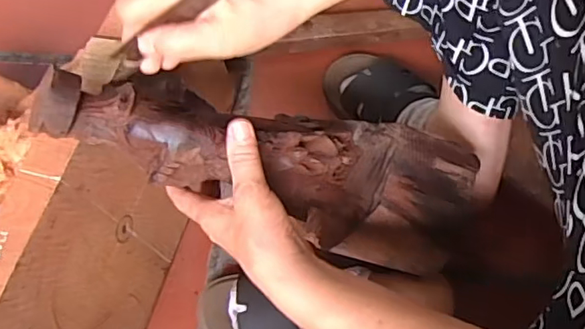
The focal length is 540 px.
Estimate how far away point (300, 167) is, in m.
0.383
